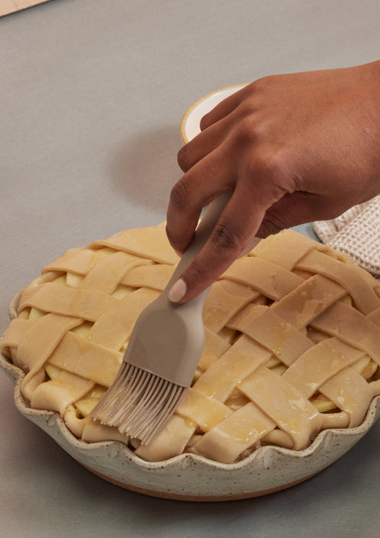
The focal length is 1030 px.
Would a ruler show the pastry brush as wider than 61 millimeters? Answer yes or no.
no
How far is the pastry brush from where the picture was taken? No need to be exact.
535 millimeters
